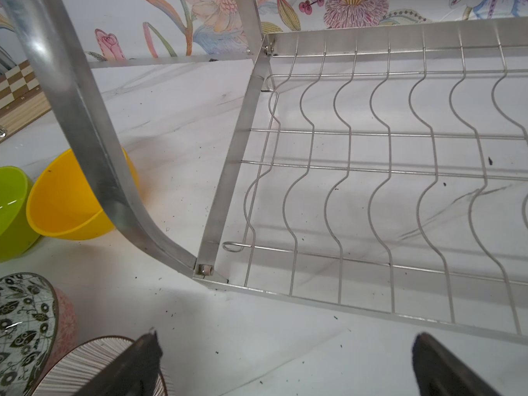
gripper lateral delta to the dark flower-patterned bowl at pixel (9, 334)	Left 10.4 in.
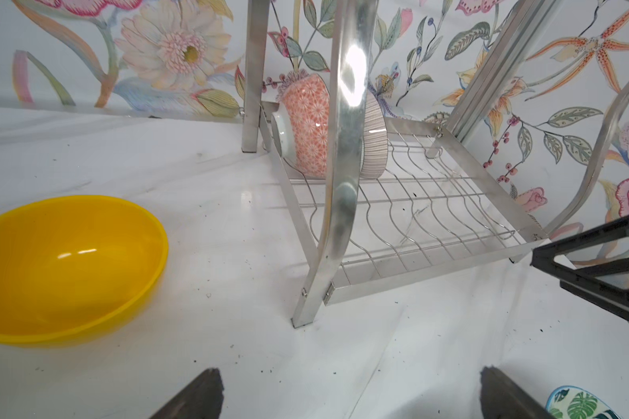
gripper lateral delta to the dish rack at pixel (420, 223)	Right 4.6 in.
